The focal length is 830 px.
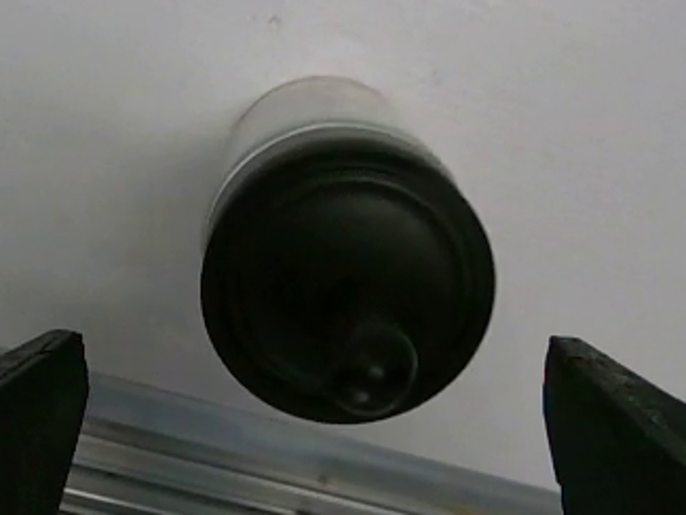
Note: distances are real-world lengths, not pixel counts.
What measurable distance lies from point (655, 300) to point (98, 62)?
0.206m

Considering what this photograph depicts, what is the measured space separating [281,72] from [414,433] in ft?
0.454

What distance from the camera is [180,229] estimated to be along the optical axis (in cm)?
27.4

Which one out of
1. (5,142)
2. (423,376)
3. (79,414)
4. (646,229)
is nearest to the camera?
(79,414)

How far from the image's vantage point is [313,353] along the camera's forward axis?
166mm

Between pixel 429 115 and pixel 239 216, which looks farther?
pixel 429 115

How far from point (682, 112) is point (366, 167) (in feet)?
0.532

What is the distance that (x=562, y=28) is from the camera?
26.3 centimetres

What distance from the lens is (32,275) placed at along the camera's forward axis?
27.5cm

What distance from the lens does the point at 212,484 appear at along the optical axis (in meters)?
0.306

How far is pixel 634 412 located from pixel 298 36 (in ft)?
0.608

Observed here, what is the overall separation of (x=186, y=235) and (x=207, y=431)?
7.4 centimetres

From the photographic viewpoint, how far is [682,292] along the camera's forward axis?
296 millimetres

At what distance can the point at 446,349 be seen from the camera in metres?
0.172

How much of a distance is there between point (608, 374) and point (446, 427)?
0.192 m

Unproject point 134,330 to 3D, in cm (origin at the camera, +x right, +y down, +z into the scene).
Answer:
(-7.1, 2.5, 28.3)

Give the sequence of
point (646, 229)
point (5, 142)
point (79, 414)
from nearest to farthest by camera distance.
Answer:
1. point (79, 414)
2. point (5, 142)
3. point (646, 229)

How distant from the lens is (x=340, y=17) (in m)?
0.258

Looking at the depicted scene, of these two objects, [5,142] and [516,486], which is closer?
[5,142]

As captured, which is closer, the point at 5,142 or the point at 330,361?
the point at 330,361

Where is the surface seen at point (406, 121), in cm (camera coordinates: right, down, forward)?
(2.0, -4.4, 26.8)

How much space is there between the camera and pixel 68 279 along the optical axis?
0.905 feet

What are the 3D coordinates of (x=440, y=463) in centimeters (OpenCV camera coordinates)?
(3.6, 7.7, 31.1)
